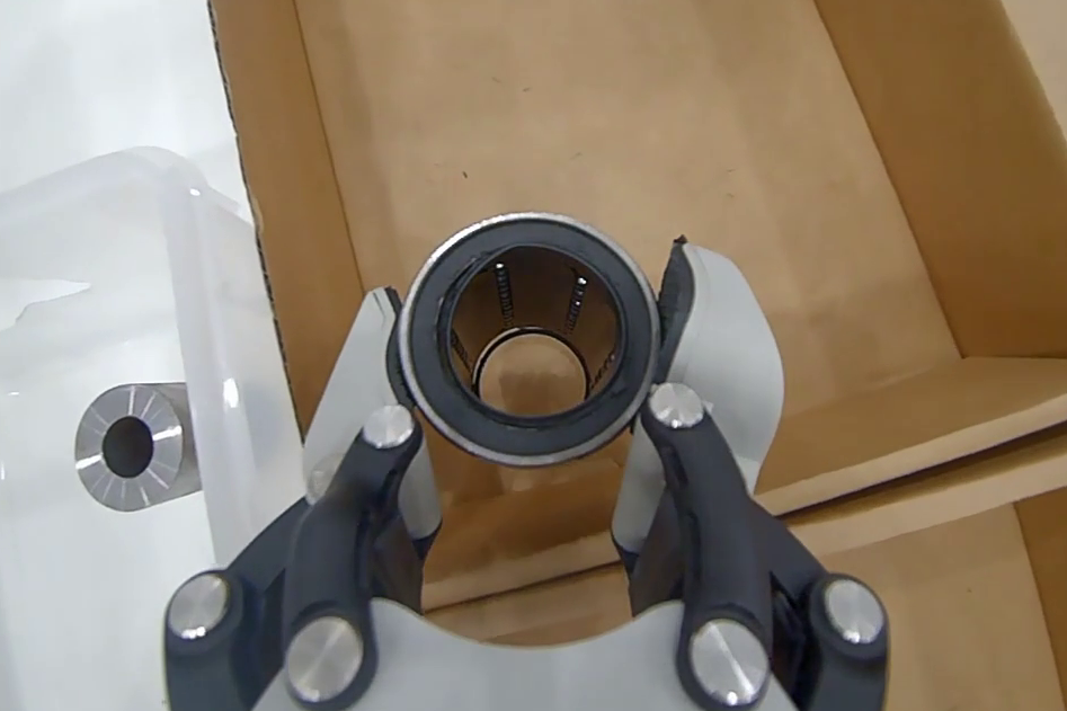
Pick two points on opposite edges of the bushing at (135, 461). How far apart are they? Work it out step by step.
Real size ≈ 3.7 cm
Edge pixels: (124, 384), (142, 508)
Apparent size = √((142 - 124)² + (508 - 384)²) = 125 px
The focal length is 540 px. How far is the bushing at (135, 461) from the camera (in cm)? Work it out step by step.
Depth = focal length · real size / apparent size = 540 · 3.7 / 125 = 16.0 cm
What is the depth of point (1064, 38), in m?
0.132
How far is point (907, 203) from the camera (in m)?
0.186
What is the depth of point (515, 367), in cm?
19.4
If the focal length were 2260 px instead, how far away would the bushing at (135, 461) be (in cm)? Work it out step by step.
Depth = focal length · real size / apparent size = 2260 · 3.7 / 125 = 66.9 cm
